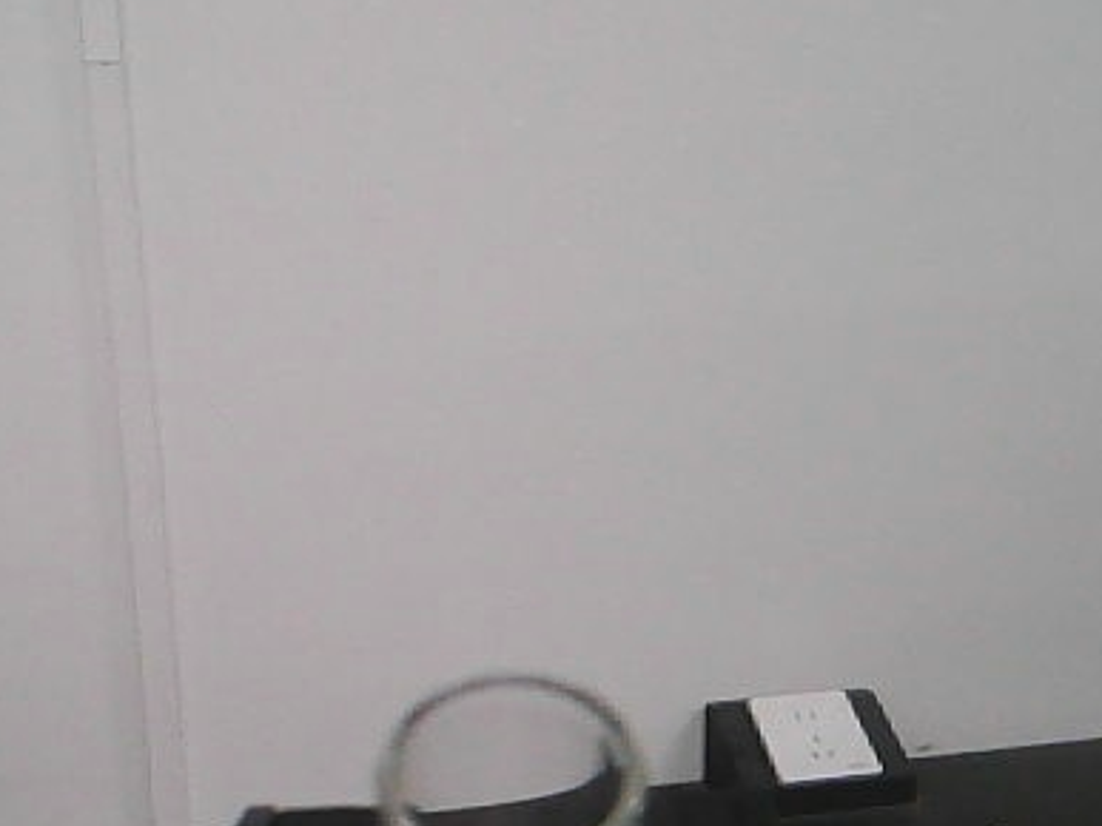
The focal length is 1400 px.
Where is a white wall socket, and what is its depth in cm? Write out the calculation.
Pixel: (810, 730)
Opposite edges: (765, 742), (864, 731)
Span in pixels = √((864 − 765)² + (742 − 731)²) = 100 px
Actual span ≈ 8.2 cm
Depth = focal length × actual span / span in pixels = 1400 × 8.2 / 100 = 114.8 cm
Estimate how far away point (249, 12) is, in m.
0.953
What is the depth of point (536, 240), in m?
1.032
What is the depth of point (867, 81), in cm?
106.0
